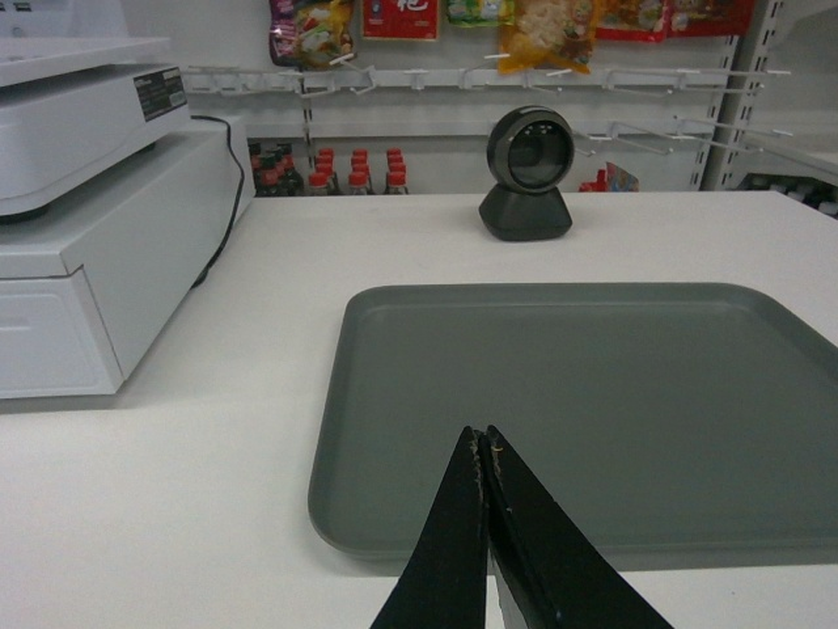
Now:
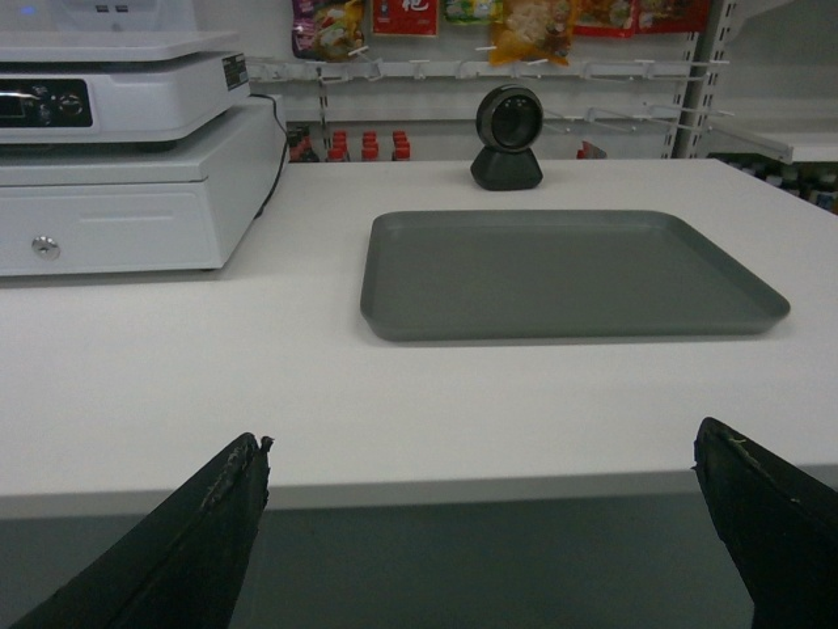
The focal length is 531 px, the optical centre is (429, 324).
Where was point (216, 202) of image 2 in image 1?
[102, 300]
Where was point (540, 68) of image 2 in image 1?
[558, 79]
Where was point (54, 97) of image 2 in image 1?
out of view
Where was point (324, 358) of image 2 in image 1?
[240, 609]
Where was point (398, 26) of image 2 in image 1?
[393, 29]
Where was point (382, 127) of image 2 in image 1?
[375, 144]
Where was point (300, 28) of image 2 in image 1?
[279, 31]
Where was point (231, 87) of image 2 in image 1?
[151, 115]
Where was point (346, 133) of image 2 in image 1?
[333, 151]
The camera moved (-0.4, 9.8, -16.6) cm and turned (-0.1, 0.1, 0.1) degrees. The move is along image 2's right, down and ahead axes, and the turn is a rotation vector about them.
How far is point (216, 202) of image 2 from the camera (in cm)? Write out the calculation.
Match in image 1: (102, 300)
Lens distortion: small
With the camera's turn undone = (102, 300) rotated by (0.1, -0.1, -0.1) degrees = (101, 300)
Shift in x = 101 - 216 = -115 px
Pixels from centre = 101 - 429 = -328 px
Depth = (focal length * move right - pixels from centre * move ahead) / shift = (531 * (-0.4) - (-328) * (-16.6)) / (-115) = (-212.4 - 5444.8) / (-115) = -5657.2 / (-115) = 49.2 cm
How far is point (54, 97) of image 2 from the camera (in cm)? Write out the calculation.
Match in image 1: out of view, so can't triangulate
Estimated depth ~ 41.3 cm
